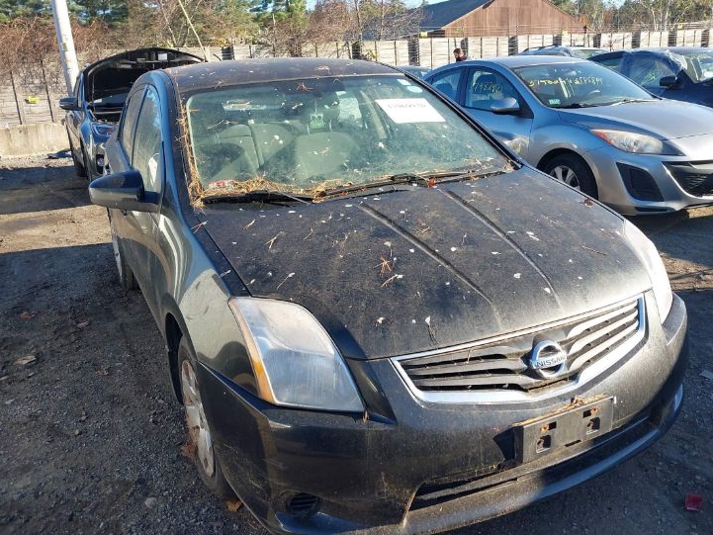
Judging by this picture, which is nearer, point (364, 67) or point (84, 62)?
point (364, 67)

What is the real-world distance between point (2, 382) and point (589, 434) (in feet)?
10.8

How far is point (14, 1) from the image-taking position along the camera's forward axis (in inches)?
1651

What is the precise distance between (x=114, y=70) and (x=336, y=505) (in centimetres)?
918

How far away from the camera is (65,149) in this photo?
15244 millimetres

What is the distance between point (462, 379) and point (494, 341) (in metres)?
0.16

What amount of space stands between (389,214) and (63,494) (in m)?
1.81

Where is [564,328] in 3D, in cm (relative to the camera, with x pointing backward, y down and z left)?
(-208, 20, -69)

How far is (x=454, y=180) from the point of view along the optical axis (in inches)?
122

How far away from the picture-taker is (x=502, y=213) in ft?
8.76

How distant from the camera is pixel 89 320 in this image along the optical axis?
458 cm

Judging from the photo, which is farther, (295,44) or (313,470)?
(295,44)

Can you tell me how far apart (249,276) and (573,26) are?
2487 inches

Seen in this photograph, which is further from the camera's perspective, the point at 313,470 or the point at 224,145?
the point at 224,145

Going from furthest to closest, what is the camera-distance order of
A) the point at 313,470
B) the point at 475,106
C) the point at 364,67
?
the point at 475,106, the point at 364,67, the point at 313,470

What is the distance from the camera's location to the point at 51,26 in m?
20.6

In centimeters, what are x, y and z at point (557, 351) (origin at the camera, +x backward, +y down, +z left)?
(-203, 27, -65)

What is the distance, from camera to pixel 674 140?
5.44m

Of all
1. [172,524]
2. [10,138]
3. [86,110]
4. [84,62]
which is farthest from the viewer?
[84,62]

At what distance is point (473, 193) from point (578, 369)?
1.09 metres

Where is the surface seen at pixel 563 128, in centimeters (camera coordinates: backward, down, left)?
(-597, -132, -196)

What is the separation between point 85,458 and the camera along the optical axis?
9.61 feet

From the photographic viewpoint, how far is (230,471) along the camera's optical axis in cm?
215
